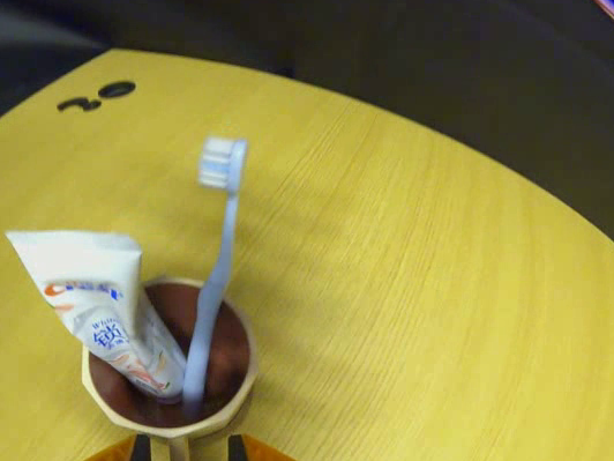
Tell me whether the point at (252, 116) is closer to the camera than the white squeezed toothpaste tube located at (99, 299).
No.

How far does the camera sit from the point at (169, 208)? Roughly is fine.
Approx. 31 centimetres.

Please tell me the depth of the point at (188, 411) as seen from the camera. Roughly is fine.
Approx. 17 centimetres.

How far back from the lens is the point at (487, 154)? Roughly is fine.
Approx. 42 centimetres.

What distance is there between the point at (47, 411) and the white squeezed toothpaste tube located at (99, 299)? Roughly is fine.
Approx. 19 centimetres.

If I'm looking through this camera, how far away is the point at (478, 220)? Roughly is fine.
Approx. 35 centimetres.

